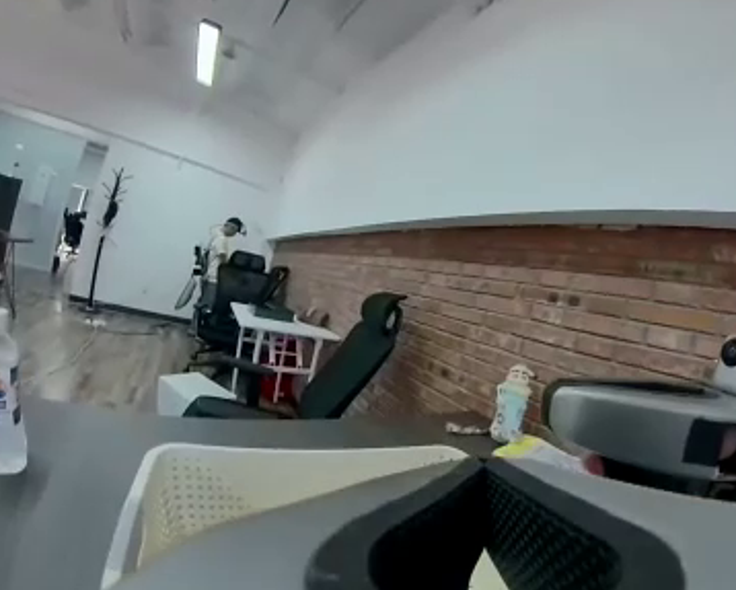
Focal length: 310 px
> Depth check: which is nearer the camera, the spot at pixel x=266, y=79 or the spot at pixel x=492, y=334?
The spot at pixel x=492, y=334.
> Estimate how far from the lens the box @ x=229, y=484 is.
0.307 m.
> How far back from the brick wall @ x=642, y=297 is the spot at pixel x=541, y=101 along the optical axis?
0.273 m.
